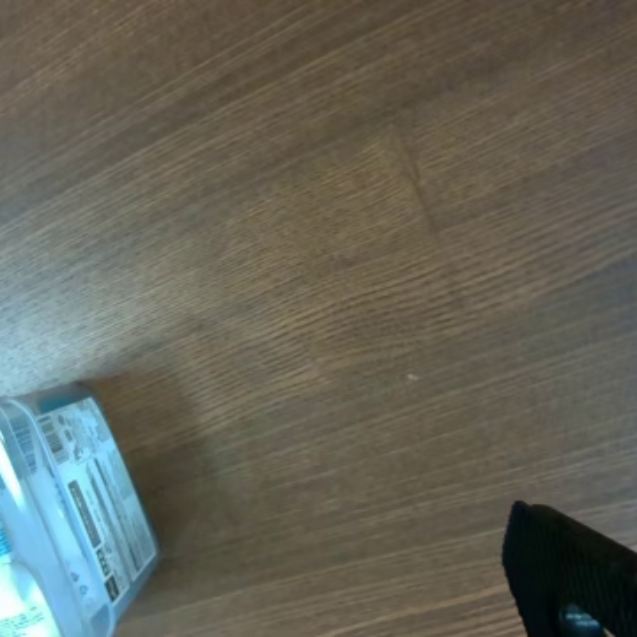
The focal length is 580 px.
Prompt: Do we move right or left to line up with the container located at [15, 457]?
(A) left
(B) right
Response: A

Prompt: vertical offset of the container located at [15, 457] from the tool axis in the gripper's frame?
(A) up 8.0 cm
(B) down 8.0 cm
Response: B

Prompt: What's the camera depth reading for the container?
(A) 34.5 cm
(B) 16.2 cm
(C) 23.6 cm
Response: C

